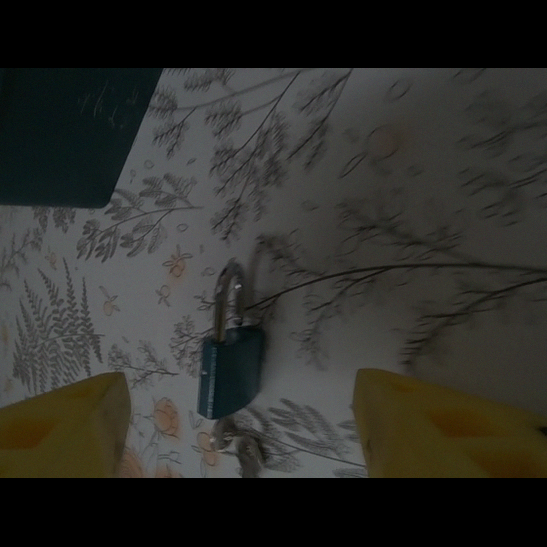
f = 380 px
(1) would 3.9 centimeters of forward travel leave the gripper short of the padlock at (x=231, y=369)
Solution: nope
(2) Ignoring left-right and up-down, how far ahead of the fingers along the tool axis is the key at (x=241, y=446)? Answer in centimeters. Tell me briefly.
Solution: 2.5 centimeters in the pointing direction.
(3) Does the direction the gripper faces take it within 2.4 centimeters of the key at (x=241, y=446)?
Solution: nope
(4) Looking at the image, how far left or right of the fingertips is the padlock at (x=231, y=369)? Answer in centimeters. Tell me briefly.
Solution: From here, 0.3 centimeters left.
